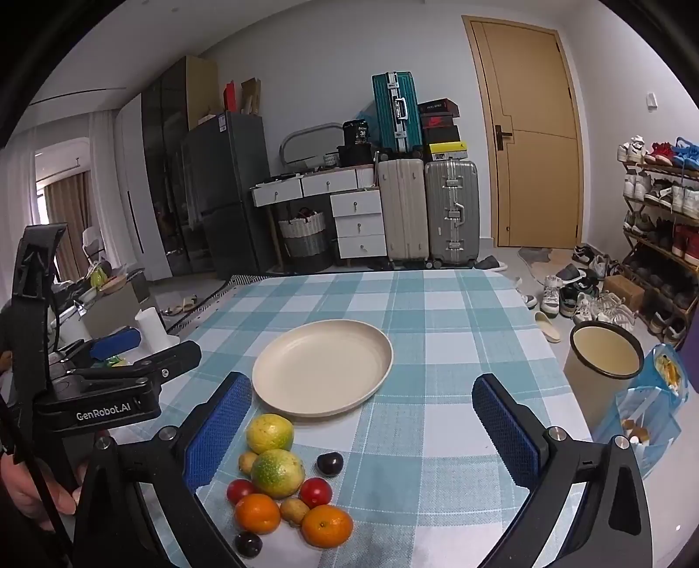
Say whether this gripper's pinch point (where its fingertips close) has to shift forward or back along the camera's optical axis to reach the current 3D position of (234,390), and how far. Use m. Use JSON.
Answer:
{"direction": "back", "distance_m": 0.033}

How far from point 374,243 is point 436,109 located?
1157 mm

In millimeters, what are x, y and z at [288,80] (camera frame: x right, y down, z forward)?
(-684, -2053, 1780)

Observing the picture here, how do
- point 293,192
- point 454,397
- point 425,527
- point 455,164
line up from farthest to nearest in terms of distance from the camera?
point 293,192 > point 455,164 > point 454,397 > point 425,527

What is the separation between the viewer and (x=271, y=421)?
0.828 feet

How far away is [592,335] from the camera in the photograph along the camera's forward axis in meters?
0.57

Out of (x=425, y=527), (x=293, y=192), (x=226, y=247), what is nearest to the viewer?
(x=425, y=527)

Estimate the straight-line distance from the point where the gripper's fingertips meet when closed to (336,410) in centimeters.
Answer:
19.1

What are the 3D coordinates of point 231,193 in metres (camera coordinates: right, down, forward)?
(-1.083, -0.904, 1.914)

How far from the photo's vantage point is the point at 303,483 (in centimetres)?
20.4

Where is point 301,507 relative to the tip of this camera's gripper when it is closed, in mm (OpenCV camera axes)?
(-55, 146, 53)

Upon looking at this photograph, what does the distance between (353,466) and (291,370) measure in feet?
0.63

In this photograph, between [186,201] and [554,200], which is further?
[186,201]

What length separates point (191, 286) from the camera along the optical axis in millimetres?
2344

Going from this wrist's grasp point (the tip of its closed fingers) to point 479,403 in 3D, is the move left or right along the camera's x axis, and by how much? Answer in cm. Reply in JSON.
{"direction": "right", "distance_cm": 4.9}

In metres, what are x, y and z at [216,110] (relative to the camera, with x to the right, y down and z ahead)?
(-1.447, -1.916, 1.867)

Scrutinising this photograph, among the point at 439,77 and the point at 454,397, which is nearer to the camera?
the point at 454,397

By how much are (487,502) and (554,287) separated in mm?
1423

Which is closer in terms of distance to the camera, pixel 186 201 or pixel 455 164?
pixel 455 164

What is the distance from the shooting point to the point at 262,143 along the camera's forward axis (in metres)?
2.05

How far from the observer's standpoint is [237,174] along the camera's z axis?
183.6cm

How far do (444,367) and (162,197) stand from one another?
3193mm

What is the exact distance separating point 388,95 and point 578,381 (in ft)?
6.25

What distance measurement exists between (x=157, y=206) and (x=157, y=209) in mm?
37

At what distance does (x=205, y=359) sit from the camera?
17.53 inches

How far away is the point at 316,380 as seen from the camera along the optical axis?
1.210ft

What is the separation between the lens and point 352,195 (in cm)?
181.8
